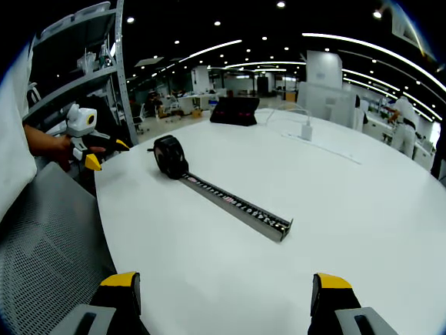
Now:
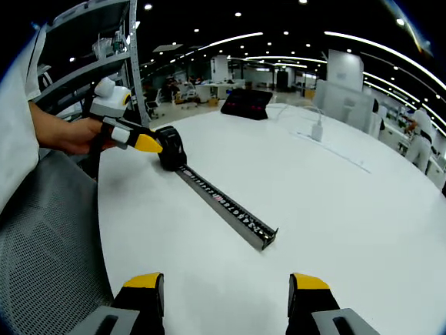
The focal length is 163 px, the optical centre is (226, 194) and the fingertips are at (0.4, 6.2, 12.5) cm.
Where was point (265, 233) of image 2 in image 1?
[282, 225]
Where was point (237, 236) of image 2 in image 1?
[254, 232]
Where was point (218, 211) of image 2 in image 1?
[230, 211]
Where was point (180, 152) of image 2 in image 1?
[181, 160]
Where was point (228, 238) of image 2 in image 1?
[243, 234]
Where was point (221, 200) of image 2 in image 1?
[232, 201]
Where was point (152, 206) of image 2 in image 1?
[162, 213]
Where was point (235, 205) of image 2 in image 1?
[247, 204]
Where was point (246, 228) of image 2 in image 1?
[262, 223]
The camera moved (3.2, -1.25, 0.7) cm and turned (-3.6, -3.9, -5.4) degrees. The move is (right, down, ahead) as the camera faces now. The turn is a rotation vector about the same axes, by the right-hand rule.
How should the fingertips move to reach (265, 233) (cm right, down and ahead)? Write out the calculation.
In image 1: (282, 225)
Lens distortion: small
Corrected for the turn = (282, 225) rotated by (3.6, 3.9, 5.4) degrees = (291, 221)
Disparity in x = 291 − 265 = 26 px
Pixels from centre = 291 − 226 = 65 px
Depth = (focal length × move right − pixels from centre × move ahead) ÷ disparity = (163 × 3.2 − 65 × 0.7) ÷ 26 = (521.6 − 45.5) ÷ 26 = 476.1 ÷ 26 = 18.3 cm
Right of the camera ≈ 4.6 cm
Down from the camera ≈ 4.5 cm
From the fingertips = (right, down, depth) − fingertips = (4.6, 4.5, 18.3) − (0.4, 6.2, 12.5) = (4.2, -1.7, 5.8) cm
Would closing now pinch that exact spot? no
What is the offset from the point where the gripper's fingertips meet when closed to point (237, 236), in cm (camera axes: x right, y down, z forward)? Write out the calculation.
In image 1: (254, 232)
Lens distortion: small
Corrected for the turn = (254, 232) rotated by (3.6, 3.9, 5.4) degrees = (262, 225)
Disparity in x = 262 − 237 = 25 px
Pixels from centre = 262 − 226 = 36 px
Depth = (focal length × move right − pixels from centre × move ahead) ÷ disparity = (163 × 3.2 − 36 × 0.7) ÷ 25 = (521.6 − 25.2) ÷ 25 = 496.4 ÷ 25 = 19.9 cm
Right of the camera ≈ 1.5 cm
Down from the camera ≈ 5.3 cm
From the fingertips = (right, down, depth) − fingertips = (1.5, 5.3, 19.9) − (0.4, 6.2, 12.5) = (1.1, -0.9, 7.4) cm
Would closing now pinch that exact spot? no
